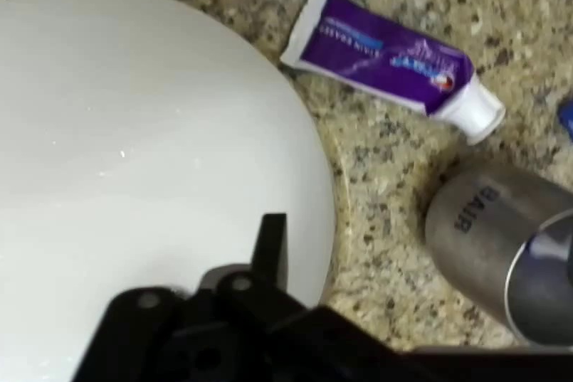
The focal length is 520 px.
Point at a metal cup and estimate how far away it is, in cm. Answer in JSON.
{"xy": [500, 215], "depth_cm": 27.2}
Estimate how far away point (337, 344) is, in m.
0.089
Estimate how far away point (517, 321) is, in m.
0.273
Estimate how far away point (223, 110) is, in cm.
29.7
